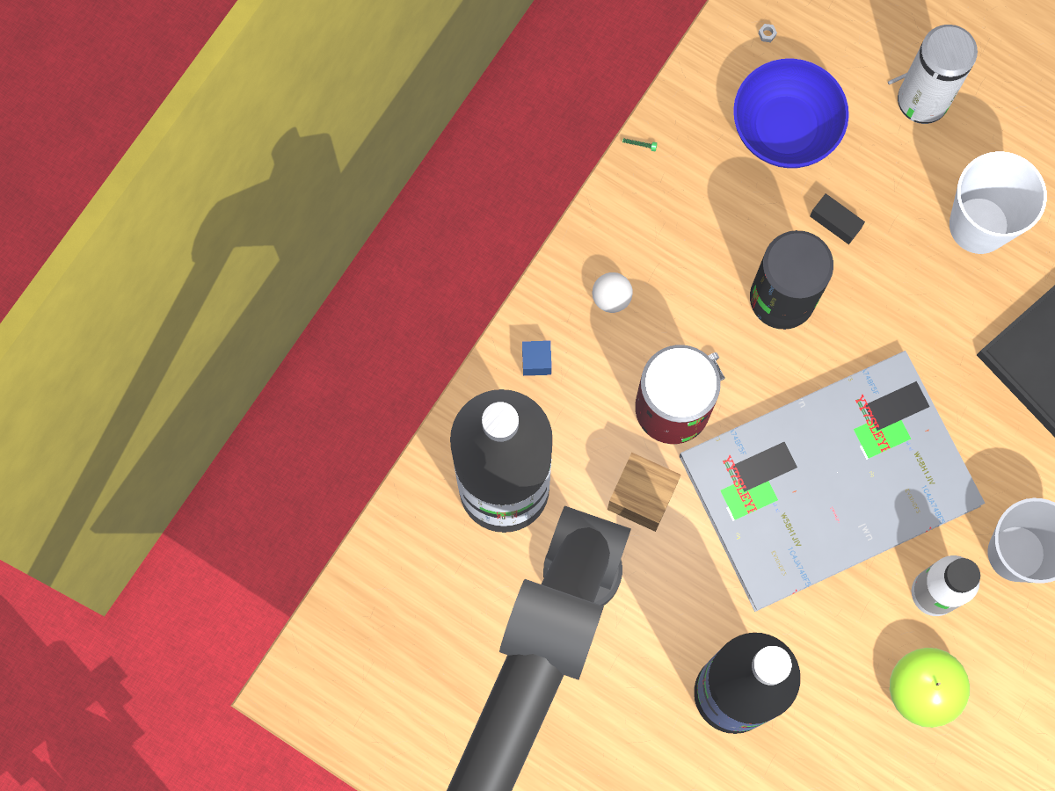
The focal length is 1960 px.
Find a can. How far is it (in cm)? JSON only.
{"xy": [937, 73], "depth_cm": 186.3}
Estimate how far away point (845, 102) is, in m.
1.952
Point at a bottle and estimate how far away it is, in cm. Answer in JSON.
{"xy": [502, 459], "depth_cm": 163.7}
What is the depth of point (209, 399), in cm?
240.0
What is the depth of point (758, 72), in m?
1.963
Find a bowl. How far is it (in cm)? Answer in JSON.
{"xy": [790, 112], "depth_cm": 198.7}
